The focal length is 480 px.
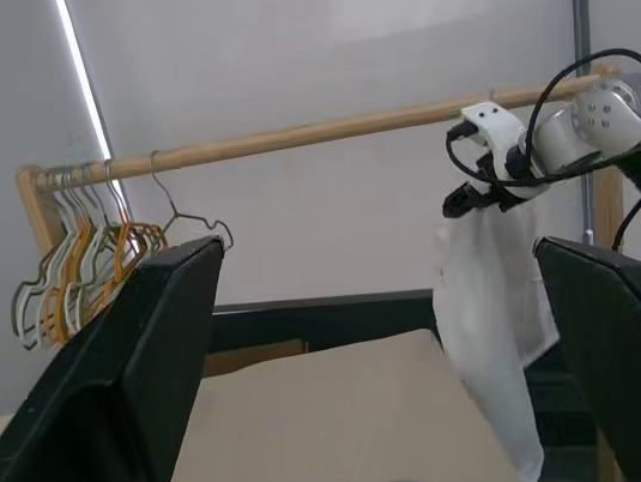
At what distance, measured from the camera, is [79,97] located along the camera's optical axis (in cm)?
126.3

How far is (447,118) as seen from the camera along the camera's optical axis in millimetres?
574

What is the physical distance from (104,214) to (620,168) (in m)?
0.624

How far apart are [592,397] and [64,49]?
1441 mm

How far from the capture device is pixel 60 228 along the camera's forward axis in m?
0.648

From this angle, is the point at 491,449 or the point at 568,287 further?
the point at 491,449

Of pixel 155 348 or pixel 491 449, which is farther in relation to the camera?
pixel 491 449

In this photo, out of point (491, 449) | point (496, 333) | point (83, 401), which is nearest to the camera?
point (83, 401)

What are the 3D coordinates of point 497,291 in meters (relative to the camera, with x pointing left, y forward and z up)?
(-0.220, 0.580, -0.063)

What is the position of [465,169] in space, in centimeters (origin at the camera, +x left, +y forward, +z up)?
(-15.4, 49.7, 7.6)

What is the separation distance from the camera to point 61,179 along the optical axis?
63.1 centimetres

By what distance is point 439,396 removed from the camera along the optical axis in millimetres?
533

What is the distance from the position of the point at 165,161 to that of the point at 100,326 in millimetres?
601

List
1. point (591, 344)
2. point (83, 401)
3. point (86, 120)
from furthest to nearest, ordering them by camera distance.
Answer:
1. point (86, 120)
2. point (591, 344)
3. point (83, 401)

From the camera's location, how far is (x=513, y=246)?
22.56 inches

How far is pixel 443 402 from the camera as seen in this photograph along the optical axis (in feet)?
1.713

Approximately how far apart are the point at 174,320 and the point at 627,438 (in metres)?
0.075

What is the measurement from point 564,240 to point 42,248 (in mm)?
694

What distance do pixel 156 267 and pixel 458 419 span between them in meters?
0.478

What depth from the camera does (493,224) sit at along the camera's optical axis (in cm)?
55.8

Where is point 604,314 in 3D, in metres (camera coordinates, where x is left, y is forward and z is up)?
(-0.049, 0.080, -0.013)

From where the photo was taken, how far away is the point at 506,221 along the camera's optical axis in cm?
55.7

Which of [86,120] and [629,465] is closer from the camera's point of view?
[629,465]
